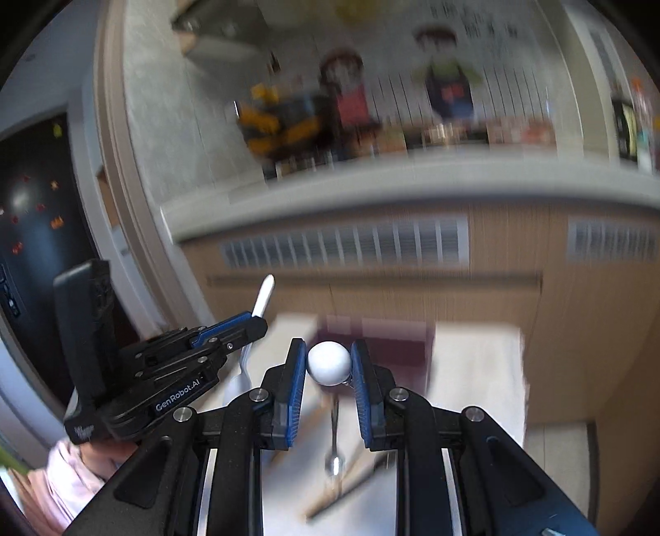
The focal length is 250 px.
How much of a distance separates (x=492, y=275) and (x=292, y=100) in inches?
22.49

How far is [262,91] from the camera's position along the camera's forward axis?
0.491 meters

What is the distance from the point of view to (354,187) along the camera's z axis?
36.8cm

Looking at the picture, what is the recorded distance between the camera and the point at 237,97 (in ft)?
2.663

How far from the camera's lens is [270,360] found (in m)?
0.499

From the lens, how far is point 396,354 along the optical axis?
13.52 inches

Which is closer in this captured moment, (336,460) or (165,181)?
(336,460)

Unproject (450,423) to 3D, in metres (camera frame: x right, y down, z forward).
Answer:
(0.039, 0.046, 0.065)

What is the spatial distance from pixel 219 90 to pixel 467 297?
107.4 cm

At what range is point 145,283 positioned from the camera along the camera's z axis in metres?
0.681

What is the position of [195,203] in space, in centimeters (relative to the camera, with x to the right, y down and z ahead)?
(-43.1, -25.1, 72.0)

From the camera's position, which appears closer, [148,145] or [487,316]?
[487,316]

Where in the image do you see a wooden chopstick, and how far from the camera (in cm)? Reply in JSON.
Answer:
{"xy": [328, 495], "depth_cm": 23.5}

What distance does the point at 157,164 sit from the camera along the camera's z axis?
0.574 meters

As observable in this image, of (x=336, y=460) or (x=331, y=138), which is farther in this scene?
(x=331, y=138)

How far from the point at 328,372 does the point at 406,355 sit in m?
0.259

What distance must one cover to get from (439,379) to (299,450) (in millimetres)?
242

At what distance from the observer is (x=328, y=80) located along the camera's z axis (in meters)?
0.743

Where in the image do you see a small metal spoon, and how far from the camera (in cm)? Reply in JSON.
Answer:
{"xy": [334, 433], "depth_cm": 31.9}

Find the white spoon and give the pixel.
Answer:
(262, 301)
